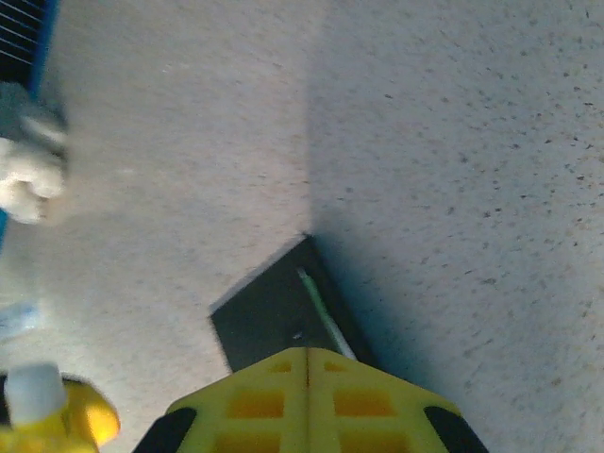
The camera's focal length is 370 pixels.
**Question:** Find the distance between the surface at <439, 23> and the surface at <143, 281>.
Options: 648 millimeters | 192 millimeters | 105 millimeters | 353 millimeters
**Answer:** 353 millimeters

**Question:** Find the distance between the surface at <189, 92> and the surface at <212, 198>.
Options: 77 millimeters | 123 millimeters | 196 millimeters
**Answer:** 123 millimeters

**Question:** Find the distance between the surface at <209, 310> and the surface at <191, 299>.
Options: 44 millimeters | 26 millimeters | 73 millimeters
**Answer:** 26 millimeters

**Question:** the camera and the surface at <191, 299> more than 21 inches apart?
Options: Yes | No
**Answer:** No

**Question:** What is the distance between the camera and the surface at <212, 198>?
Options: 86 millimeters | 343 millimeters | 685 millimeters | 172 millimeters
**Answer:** 343 millimeters

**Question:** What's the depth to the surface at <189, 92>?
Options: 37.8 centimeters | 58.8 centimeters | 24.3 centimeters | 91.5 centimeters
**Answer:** 37.8 centimeters

